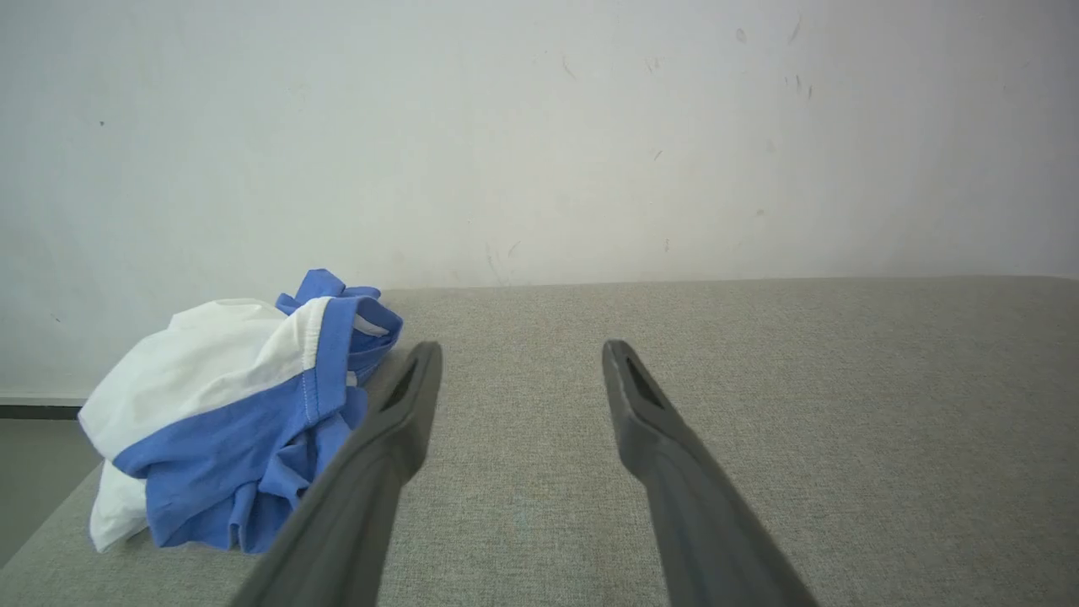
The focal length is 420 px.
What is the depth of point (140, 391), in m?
0.226
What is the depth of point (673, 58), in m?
0.488
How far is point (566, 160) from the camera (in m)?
0.553
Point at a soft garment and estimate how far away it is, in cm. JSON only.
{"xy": [219, 418], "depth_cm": 23.1}
